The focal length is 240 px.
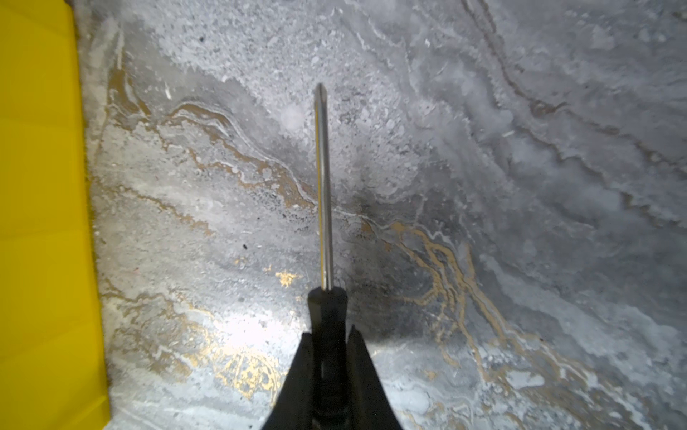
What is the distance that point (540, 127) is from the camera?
0.106 metres

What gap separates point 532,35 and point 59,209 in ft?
0.760

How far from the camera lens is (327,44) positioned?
0.114 m

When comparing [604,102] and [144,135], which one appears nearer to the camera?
[604,102]

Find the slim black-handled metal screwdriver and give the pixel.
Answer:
(322,186)

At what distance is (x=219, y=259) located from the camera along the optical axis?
12.5cm

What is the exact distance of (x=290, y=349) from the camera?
0.124m

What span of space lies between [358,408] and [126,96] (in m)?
0.167

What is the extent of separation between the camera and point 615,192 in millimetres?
105

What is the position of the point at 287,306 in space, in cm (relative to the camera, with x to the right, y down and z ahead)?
(-2.5, 4.5, 12.2)

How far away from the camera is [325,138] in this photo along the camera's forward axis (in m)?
0.114

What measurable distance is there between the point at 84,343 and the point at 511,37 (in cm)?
25.1

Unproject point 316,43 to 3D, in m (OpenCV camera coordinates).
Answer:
(-0.009, -0.075, 0.114)

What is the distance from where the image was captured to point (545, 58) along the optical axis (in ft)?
0.342

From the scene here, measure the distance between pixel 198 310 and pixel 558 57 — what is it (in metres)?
0.204

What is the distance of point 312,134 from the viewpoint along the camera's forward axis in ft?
0.384

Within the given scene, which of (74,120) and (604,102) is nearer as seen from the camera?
(604,102)
